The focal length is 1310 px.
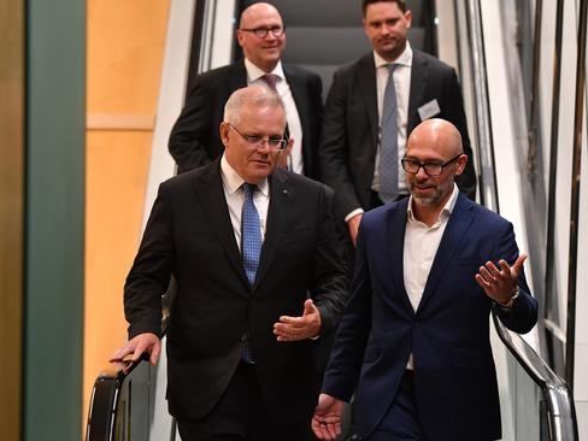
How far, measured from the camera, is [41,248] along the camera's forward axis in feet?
14.1

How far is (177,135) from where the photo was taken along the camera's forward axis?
20.0ft

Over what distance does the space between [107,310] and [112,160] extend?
41.6 inches

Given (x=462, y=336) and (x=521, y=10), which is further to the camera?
(x=521, y=10)

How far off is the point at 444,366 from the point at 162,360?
109 cm

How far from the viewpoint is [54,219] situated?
14.8 feet

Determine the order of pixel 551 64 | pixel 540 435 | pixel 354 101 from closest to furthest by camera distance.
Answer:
1. pixel 540 435
2. pixel 354 101
3. pixel 551 64

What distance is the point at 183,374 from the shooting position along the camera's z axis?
14.4 feet

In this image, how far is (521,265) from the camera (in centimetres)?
398

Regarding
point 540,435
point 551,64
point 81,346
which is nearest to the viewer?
point 540,435

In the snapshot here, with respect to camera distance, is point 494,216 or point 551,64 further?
point 551,64

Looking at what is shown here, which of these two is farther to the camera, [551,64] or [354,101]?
[551,64]

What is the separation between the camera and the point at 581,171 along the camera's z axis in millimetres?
6708

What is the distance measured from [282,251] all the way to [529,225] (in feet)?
10.8

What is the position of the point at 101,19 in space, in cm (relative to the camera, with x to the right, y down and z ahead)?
(-142, -148, 962)

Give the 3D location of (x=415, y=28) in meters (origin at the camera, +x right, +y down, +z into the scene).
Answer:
(0.77, -1.22, 8.29)

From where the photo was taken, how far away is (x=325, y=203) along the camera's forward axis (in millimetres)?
4649

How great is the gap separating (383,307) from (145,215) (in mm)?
2563

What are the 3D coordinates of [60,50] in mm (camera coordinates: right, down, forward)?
(-831, -607, 4652)

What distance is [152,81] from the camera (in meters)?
9.30

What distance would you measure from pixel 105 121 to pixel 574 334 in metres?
4.43

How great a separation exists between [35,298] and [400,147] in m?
2.44

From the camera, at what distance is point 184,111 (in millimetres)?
6175
